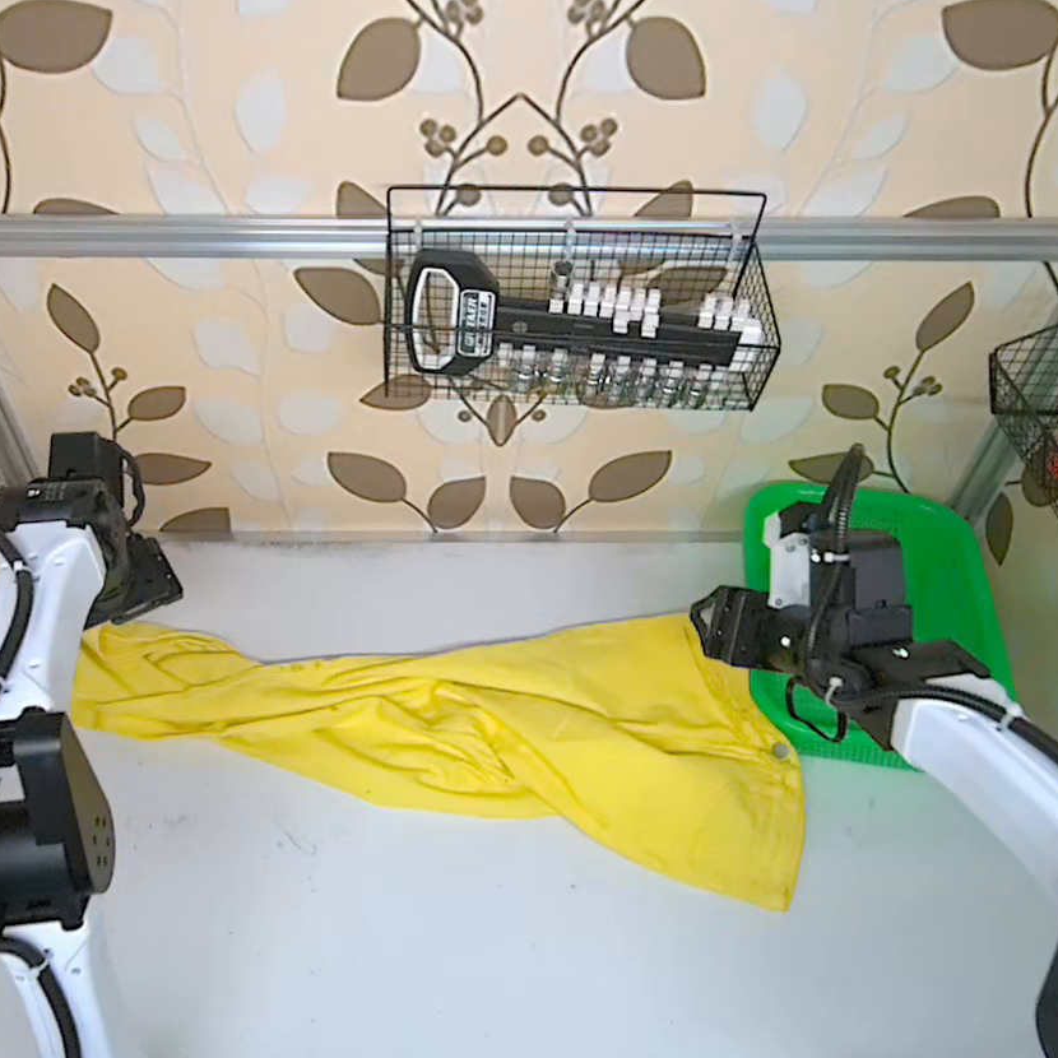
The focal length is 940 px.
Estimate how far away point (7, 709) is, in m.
0.54
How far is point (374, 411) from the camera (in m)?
1.11
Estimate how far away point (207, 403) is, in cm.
110.3
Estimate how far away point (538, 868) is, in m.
0.97
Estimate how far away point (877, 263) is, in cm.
98.3
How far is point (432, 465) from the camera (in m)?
1.18
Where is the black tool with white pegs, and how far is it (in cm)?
(459, 318), 85.8 cm
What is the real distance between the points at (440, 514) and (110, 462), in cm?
53.6
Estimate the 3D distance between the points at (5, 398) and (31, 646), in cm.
65.6
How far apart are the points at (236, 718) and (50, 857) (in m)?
0.48
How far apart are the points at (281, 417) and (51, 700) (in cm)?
63.3
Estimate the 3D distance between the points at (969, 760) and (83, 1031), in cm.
58.0
